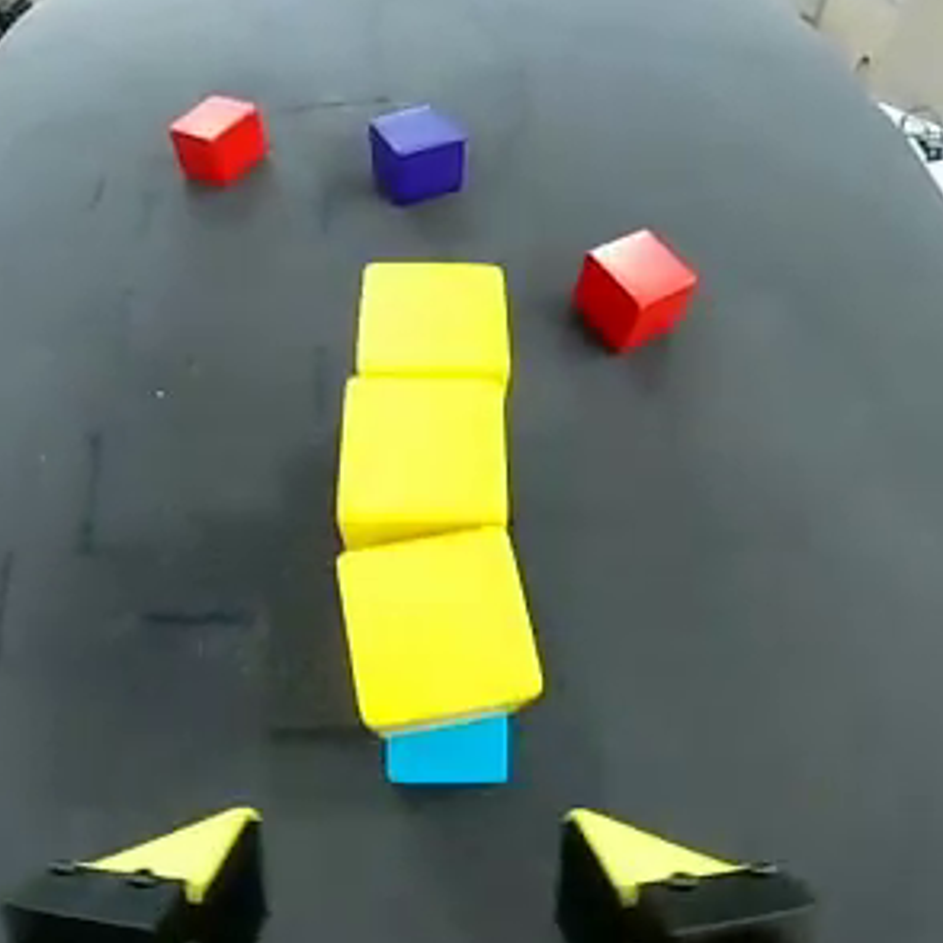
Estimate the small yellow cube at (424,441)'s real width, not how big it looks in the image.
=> 3.1 cm
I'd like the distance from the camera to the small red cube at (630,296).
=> 21.5 cm
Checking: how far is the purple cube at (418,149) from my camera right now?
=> 23.8 cm
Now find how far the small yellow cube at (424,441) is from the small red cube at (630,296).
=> 13.6 cm
